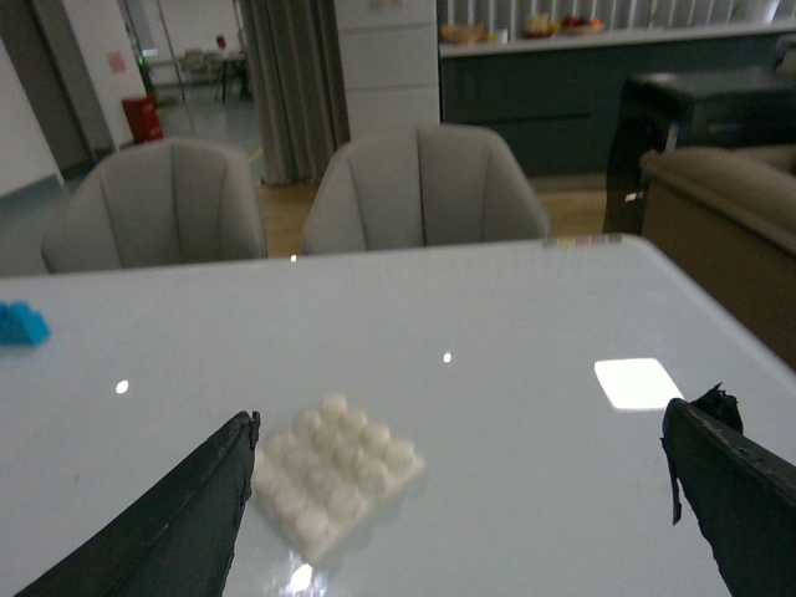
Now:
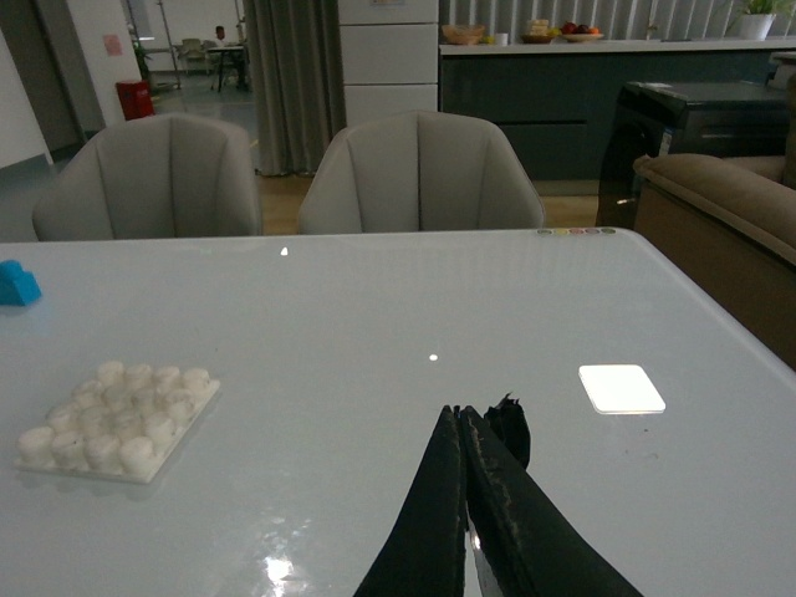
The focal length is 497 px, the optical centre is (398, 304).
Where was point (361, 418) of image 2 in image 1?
[366, 454]
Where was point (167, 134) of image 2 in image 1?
[169, 161]
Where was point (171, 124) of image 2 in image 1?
[172, 151]
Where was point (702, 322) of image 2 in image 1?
[711, 336]
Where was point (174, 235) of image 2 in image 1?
[181, 259]
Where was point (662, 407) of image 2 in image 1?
hidden
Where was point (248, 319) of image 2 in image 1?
[253, 349]
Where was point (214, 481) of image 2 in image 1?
hidden
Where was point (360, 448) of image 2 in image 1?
[365, 487]
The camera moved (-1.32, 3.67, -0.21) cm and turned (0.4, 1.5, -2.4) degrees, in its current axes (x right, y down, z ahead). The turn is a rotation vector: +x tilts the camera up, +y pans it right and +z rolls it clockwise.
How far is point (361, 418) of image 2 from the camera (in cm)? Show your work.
In image 1: (366, 454)
Lens distortion: small
Corrected for the turn = (366, 454) rotated by (-0.4, -1.5, 2.4) degrees = (346, 456)
Disparity in y = 456 - 418 = 38 px
Pixels from centre = 456 - 304 = 152 px
Depth = (focal length · move down - pixels from centre · move ahead) / disparity = (497 · 3.67 - 152 · (-0.21)) / 38 = (1823.99 - (-31.92)) / 38 = 1855.91 / 38 = 48.8 cm
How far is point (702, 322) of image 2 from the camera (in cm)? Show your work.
In image 1: (711, 336)
Lens distortion: small
Corrected for the turn = (711, 336) rotated by (-0.4, -1.5, 2.4) degrees = (692, 352)
Disparity in y = 352 - 322 = 30 px
Pixels from centre = 352 - 304 = 48 px
Depth = (focal length · move down - pixels from centre · move ahead) / disparity = (497 · 3.67 - 48 · (-0.21)) / 30 = (1823.99 - (-10.08)) / 30 = 1834.07 / 30 = 61.1 cm
